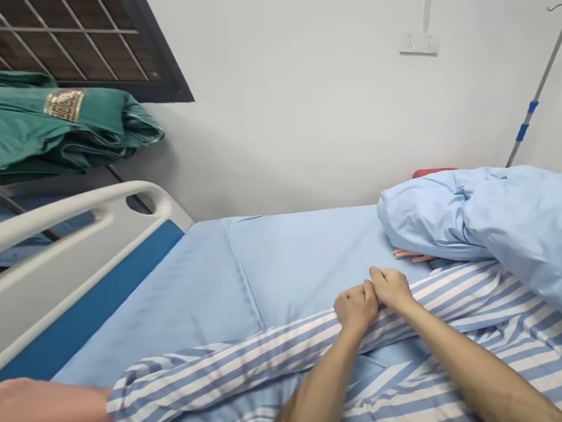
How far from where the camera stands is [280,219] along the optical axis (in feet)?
3.251

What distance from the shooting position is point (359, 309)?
1.248ft

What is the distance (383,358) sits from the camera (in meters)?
0.397

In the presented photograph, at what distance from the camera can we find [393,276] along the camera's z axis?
0.382 meters

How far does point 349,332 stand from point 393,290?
0.105 metres

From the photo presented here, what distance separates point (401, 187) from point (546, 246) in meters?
0.398

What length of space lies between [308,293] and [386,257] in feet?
0.818

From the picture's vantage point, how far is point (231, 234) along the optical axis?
3.095ft

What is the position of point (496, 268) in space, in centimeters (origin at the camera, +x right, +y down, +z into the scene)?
(43.8, 16.2, 38.8)

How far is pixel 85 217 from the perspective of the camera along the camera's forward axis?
803mm

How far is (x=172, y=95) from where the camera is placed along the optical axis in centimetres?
129.8

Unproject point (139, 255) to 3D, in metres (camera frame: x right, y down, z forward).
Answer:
(-0.334, 0.155, 0.831)

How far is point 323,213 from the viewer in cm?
98.8

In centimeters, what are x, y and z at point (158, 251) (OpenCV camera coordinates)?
(-32.4, 16.0, 91.5)

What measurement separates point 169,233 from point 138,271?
19.3cm

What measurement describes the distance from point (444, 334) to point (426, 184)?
461 millimetres

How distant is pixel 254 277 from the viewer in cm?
71.2
